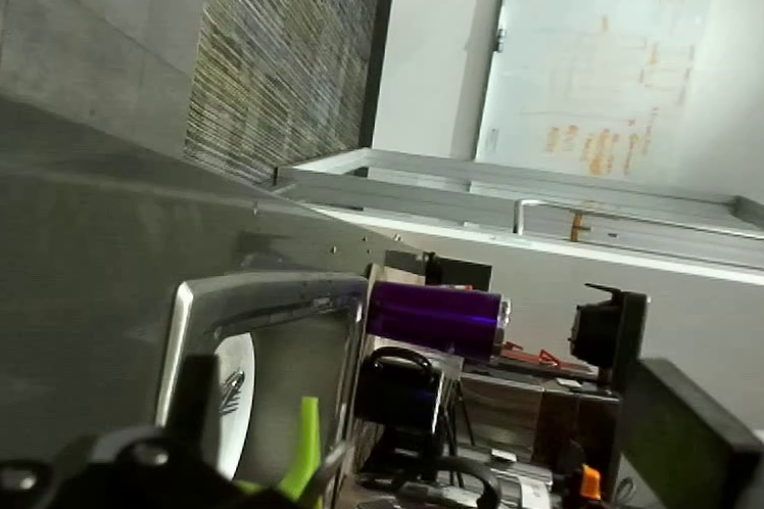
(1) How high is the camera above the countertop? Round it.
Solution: 13 cm
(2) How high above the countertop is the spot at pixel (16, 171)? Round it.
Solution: 0 cm
